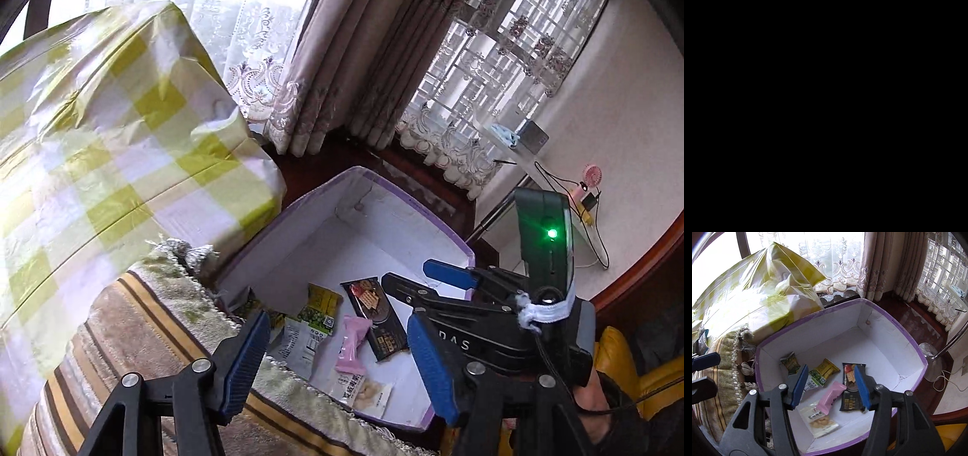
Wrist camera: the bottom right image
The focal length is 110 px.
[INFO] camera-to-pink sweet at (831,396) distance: 223 millimeters.
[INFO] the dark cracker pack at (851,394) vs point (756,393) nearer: Point (756,393).
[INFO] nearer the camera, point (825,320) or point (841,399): Point (841,399).
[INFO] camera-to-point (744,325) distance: 194 millimeters.
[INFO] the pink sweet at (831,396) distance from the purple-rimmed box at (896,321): 231 millimeters.
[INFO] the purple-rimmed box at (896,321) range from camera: 219 millimeters.
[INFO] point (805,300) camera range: 237 millimeters.
